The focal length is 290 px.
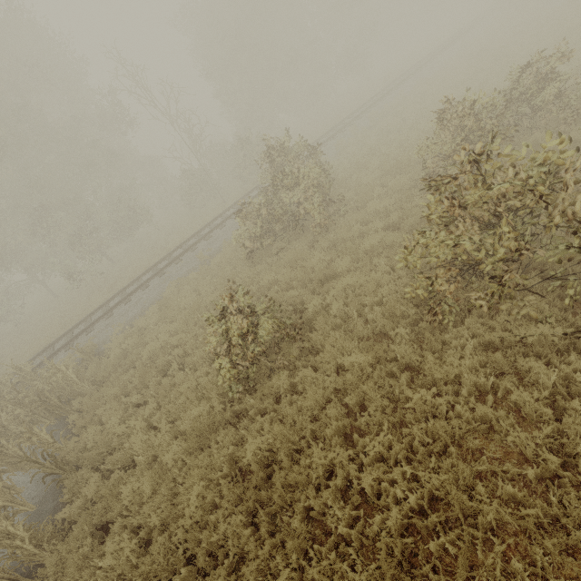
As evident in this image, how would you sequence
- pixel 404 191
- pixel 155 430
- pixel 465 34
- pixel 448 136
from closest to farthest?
1. pixel 155 430
2. pixel 448 136
3. pixel 404 191
4. pixel 465 34

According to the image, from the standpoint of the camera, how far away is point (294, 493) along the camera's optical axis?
15.0ft

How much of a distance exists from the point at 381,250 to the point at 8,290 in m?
28.0

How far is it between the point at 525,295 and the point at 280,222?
317 inches

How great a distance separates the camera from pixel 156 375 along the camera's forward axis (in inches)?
360

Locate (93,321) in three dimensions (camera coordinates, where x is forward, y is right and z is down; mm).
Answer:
(13812, -9345, 1489)

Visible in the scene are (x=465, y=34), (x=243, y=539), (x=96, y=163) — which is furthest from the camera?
(x=465, y=34)

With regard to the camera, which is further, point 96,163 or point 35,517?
point 96,163

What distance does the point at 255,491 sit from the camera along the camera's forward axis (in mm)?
5164

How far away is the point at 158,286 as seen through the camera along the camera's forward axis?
14.3 m

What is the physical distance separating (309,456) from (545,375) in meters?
4.09

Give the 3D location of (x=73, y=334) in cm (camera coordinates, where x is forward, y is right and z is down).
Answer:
(1441, -1079, 218)

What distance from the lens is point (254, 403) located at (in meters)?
6.16

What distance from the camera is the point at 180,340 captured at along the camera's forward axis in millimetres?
9664

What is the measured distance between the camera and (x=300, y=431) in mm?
5555

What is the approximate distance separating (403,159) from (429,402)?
1055 centimetres

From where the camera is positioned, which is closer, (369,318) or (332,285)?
(369,318)

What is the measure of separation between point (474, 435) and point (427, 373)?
109cm

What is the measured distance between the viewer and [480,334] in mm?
5375

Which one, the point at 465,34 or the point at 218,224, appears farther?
the point at 465,34

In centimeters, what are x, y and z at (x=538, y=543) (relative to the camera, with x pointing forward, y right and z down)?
(338, 289, 294)

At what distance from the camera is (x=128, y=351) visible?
11609 mm

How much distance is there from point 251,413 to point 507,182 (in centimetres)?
607
